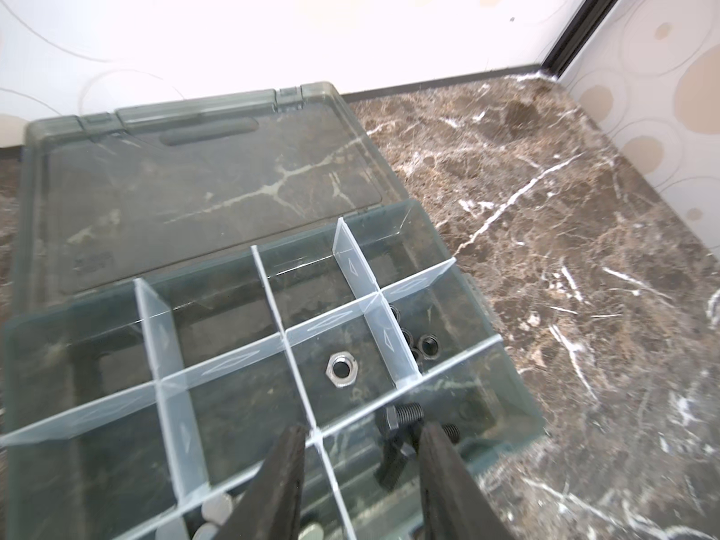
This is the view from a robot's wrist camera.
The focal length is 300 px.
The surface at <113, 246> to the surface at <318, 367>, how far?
Around 8 inches
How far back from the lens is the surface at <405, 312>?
Around 11 inches
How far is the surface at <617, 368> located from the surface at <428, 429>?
Around 12 inches
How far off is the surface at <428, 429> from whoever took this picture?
Around 4 inches
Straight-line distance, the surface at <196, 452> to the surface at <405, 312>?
Around 7 inches
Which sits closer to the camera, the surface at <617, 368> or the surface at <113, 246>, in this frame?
The surface at <113, 246>
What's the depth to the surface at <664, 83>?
Around 17 inches
